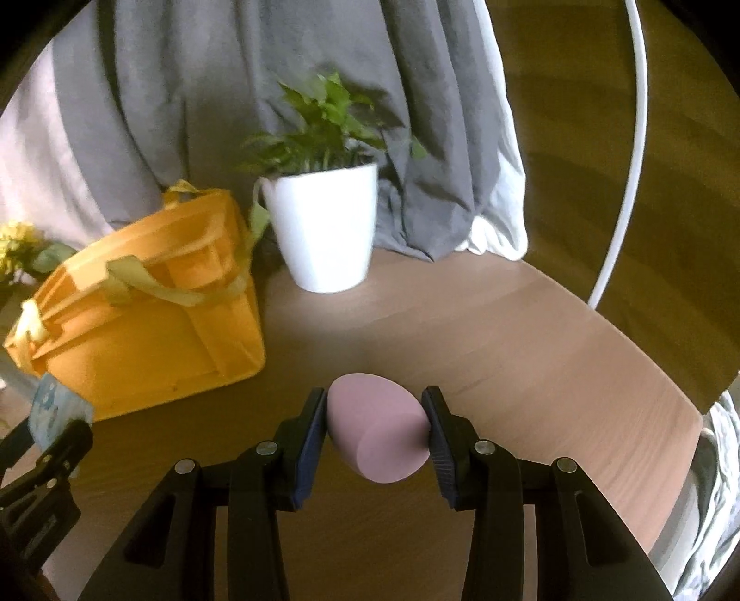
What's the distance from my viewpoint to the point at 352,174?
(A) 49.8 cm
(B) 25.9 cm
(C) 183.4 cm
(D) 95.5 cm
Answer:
B
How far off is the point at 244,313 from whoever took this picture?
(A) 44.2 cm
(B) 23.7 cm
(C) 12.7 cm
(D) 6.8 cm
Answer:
B
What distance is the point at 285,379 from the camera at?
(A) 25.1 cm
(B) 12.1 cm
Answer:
A
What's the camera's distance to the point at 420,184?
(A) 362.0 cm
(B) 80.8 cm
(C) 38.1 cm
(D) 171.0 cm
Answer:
C
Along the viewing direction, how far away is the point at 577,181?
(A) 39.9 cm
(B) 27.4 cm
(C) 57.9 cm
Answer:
B
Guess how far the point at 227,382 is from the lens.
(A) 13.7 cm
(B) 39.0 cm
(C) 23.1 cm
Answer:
C
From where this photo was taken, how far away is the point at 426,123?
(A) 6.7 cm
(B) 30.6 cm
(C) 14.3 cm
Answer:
B
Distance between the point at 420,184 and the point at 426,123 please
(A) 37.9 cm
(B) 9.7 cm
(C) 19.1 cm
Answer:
B
